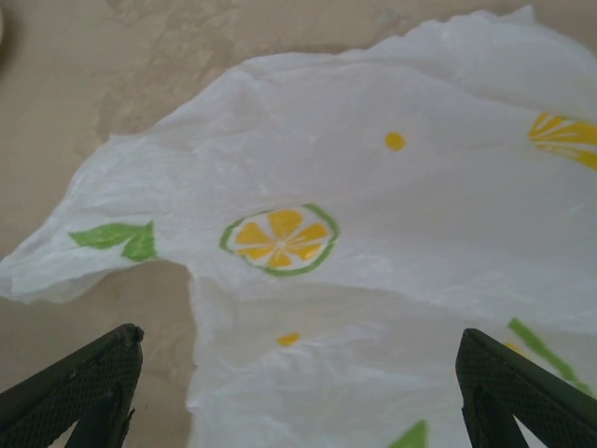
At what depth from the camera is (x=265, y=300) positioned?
255 mm

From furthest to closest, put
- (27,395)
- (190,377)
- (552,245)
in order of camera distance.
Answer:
(190,377), (552,245), (27,395)

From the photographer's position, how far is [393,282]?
0.782 feet

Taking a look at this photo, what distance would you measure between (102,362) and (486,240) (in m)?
0.225

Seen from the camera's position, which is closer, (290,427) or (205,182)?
(290,427)

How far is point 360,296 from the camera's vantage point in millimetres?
244

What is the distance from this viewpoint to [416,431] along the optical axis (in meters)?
0.216

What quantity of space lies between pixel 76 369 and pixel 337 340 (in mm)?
188

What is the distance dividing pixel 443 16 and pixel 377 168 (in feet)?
0.438

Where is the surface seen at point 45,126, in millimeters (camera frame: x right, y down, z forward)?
(-233, -88, 337)

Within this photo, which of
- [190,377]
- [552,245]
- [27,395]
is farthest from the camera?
[190,377]

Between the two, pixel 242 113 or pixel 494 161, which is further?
pixel 242 113

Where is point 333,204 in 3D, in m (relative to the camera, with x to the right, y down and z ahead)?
(0.026, -0.012, 0.257)

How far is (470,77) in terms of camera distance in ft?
0.857

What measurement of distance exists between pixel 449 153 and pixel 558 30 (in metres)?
0.122

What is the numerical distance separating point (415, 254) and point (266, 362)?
0.394 feet

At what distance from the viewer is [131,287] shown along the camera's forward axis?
0.950 ft

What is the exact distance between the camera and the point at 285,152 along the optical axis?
0.268 m

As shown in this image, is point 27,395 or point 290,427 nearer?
point 27,395

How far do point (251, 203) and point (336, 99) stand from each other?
0.320 ft

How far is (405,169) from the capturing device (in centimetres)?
25.2

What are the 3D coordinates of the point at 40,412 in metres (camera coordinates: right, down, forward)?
(-0.043, 0.032, 0.061)

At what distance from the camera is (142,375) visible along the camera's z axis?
10.79 inches
